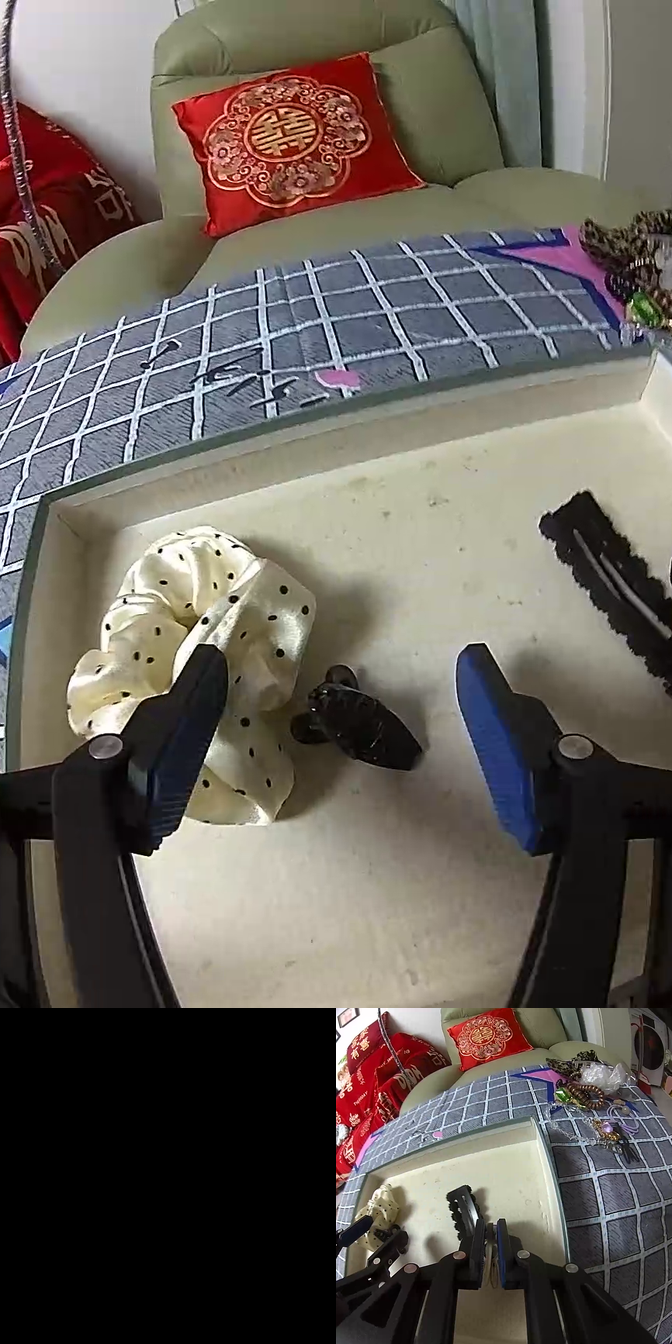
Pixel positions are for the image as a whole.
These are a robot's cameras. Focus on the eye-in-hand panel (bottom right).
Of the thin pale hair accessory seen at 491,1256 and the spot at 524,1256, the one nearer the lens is the spot at 524,1256.
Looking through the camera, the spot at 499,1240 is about 0.09 metres away.
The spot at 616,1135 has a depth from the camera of 0.15 metres.
